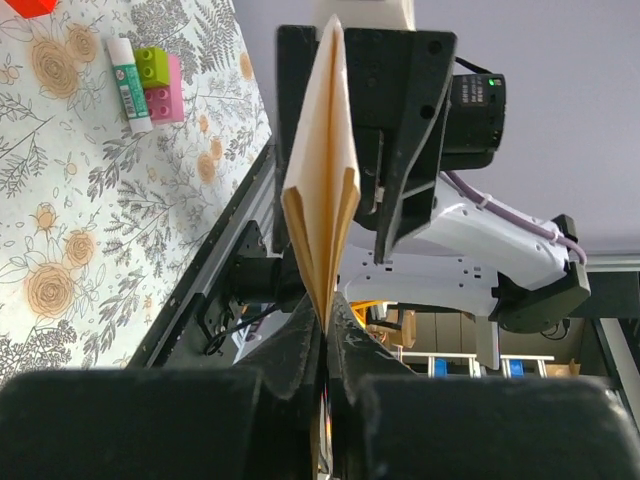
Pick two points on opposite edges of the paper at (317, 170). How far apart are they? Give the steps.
Physical size ≈ 1.9 cm
Edges: (288, 164), (359, 180)
Apparent size = √((359 - 288)² + (180 - 164)²) = 73 px
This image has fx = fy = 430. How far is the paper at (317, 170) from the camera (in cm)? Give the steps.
Depth = focal length · physical size / apparent size = 430 · 1.9 / 73 = 11.2 cm
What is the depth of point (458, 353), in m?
4.311
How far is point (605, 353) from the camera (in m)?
4.041
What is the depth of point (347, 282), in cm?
51.9
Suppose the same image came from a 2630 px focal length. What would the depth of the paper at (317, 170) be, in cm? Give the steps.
Depth = focal length · physical size / apparent size = 2630 · 1.9 / 73 = 68.5 cm
